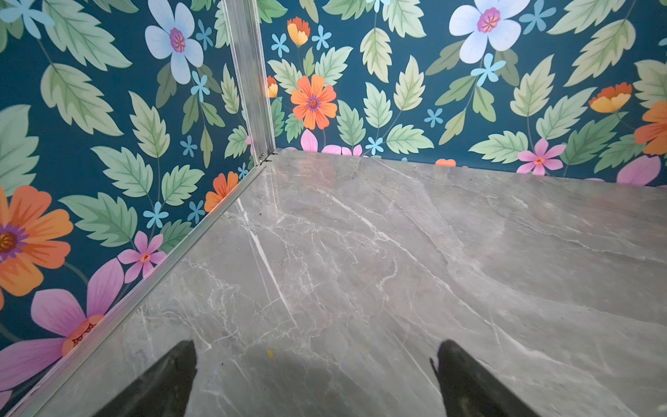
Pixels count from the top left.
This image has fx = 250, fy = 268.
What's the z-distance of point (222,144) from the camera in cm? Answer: The distance from the camera to point (222,144) is 41.8 centimeters.
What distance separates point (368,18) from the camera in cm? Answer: The photo places point (368,18) at a depth of 37.0 centimeters.
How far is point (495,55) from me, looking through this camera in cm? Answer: From the lens, point (495,55) is about 36.0 centimeters away.
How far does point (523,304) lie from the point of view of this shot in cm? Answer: By my estimate, point (523,304) is 22.1 centimeters from the camera.
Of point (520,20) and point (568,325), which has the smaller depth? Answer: Between point (568,325) and point (520,20), the nearer to the camera turns out to be point (568,325).
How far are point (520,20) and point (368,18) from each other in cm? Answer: Measured point to point, point (520,20) and point (368,18) are 19.5 centimeters apart.
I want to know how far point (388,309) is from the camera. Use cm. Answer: Measured from the camera, point (388,309) is 21.4 centimeters away.
